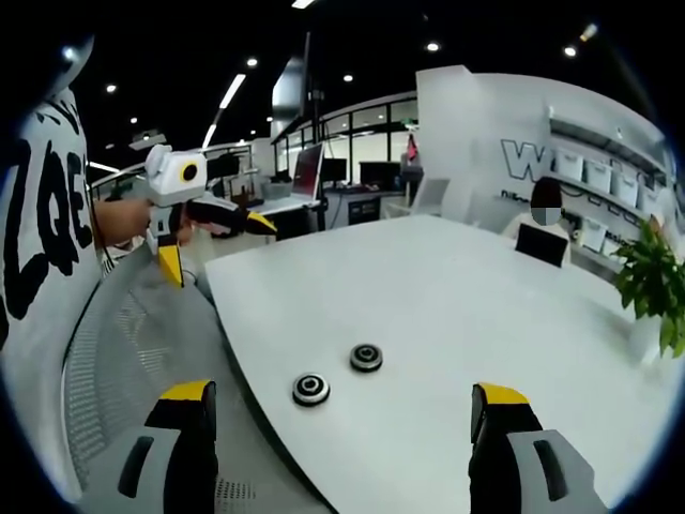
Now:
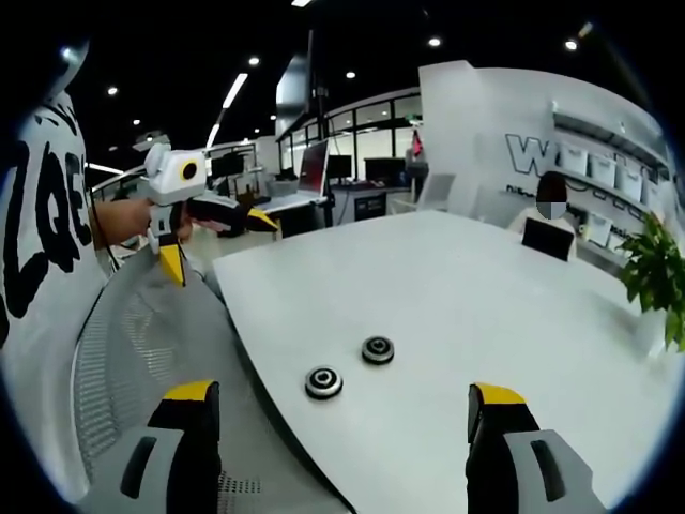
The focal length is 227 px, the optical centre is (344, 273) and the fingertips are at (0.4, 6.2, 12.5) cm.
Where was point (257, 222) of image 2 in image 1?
[257, 225]
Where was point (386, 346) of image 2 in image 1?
[375, 353]
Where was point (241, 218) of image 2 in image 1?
[240, 221]
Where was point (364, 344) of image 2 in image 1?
[352, 351]
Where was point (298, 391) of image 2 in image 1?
[285, 397]
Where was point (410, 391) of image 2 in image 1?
[399, 398]
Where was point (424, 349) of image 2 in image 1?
[414, 356]
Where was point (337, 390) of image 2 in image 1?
[324, 396]
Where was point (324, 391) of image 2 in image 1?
[311, 398]
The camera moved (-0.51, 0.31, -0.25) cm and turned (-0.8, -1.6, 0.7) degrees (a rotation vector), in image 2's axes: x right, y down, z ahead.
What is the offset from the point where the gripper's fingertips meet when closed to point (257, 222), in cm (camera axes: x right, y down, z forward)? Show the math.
In image 1: (257, 225)
Lens distortion: small
With the camera's turn undone = (257, 225) rotated by (0.8, 1.6, -0.7) degrees = (263, 223)
Parallax in x = 263 - 257 = 6 px, too small to triangulate
Depth by eye ≈ 27.8 cm
Right of the camera ≈ -11.4 cm
Down from the camera ≈ -6.7 cm
From the fingertips = (right, down, depth) - fingertips = (-11.4, -6.7, 27.8) - (0.4, 6.2, 12.5) = (-11.8, -12.9, 15.3) cm
Would the fingertips close on that exact spot? no
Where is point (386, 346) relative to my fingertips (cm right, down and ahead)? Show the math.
In image 1: (375, 353)
Lens distortion: small
With the camera's turn undone = (375, 353) rotated by (0.8, 1.6, -0.7) degrees = (382, 349)
Parallax in x = 382 - 386 = -4 px, too small to triangulate
Depth by eye ≈ 28.2 cm
Right of the camera ≈ 5.6 cm
Down from the camera ≈ 9.6 cm
From the fingertips = (right, down, depth) - fingertips = (5.6, 9.6, 28.2) - (0.4, 6.2, 12.5) = (5.2, 3.4, 15.7) cm
Would the fingertips close on that exact spot? no
